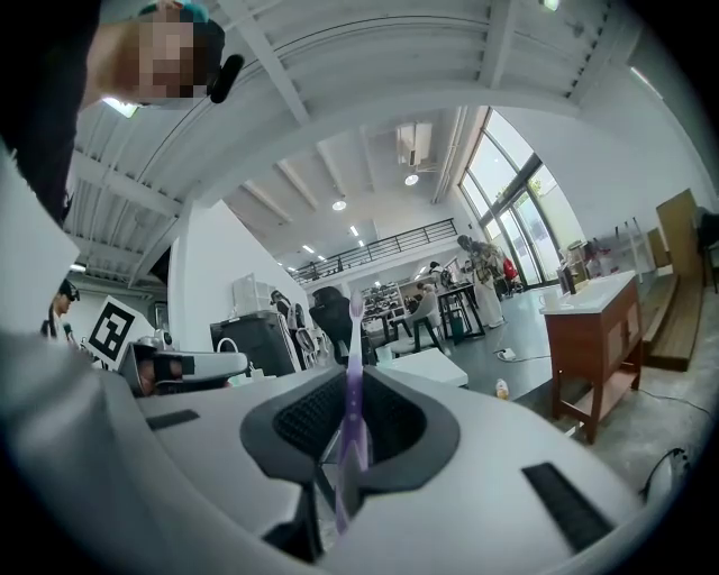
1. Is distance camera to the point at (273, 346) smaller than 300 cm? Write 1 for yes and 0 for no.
1
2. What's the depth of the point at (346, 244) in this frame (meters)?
7.15 m.
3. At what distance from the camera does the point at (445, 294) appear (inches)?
86 in.
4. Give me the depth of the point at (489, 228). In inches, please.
182 in.
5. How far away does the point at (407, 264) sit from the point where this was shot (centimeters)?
643 cm.
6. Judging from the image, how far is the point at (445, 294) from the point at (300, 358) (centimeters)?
251 cm.
